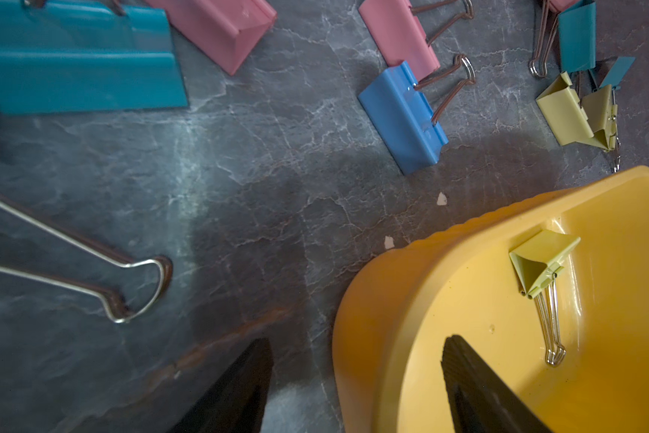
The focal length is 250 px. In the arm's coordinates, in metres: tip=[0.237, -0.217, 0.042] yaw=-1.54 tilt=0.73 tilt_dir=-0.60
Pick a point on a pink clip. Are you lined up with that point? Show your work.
Pink clip: at (223, 18)
Spot straight below the gripper: (333, 327)
Error right in the image ~ -0.049 m
Error up in the image ~ 0.112 m
Image right, in the arm's axes = (cos(yaw), sin(yaw)) = (cos(-1.54), sin(-1.54)) = (0.031, -1.000)
Image up, in the arm's axes = (-sin(yaw), cos(yaw)) = (1.000, 0.031)
Move = error right * image right + error up * image up = -0.049 * (0.031, -1.000) + 0.112 * (1.000, 0.031) = (0.110, 0.052) m
Goal = tip + move = (0.237, -0.217) + (0.110, 0.052) = (0.347, -0.165) m
Distance to move = sqrt(0.110**2 + 0.052**2) = 0.122 m
Lined up (within 0.02 m)? 0.122 >= 0.02, so no
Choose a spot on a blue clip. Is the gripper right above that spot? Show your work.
Blue clip: at (83, 58)
Spot straight below the gripper: (333, 327)
Error right in the image ~ -0.084 m
Error up in the image ~ 0.089 m
Image right, in the arm's axes = (cos(yaw), sin(yaw)) = (cos(-1.54), sin(-1.54)) = (0.031, -1.000)
Image up, in the arm's axes = (-sin(yaw), cos(yaw)) = (1.000, 0.031)
Move = error right * image right + error up * image up = -0.084 * (0.031, -1.000) + 0.089 * (1.000, 0.031) = (0.086, 0.087) m
Goal = tip + move = (0.237, -0.217) + (0.086, 0.087) = (0.323, -0.130) m
Distance to move = sqrt(0.086**2 + 0.087**2) = 0.122 m
Lined up (within 0.02 m)? 0.122 >= 0.02, so no
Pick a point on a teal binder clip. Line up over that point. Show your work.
Teal binder clip: at (576, 20)
Spot straight below the gripper: (333, 327)
Error right in the image ~ 0.226 m
Error up in the image ~ 0.215 m
Image right, in the arm's axes = (cos(yaw), sin(yaw)) = (cos(-1.54), sin(-1.54)) = (0.031, -1.000)
Image up, in the arm's axes = (-sin(yaw), cos(yaw)) = (1.000, 0.031)
Move = error right * image right + error up * image up = 0.226 * (0.031, -1.000) + 0.215 * (1.000, 0.031) = (0.222, -0.219) m
Goal = tip + move = (0.237, -0.217) + (0.222, -0.219) = (0.459, -0.436) m
Distance to move = sqrt(0.222**2 + (-0.219)**2) = 0.312 m
Already lined up (within 0.02 m)? 0.312 >= 0.02, so no
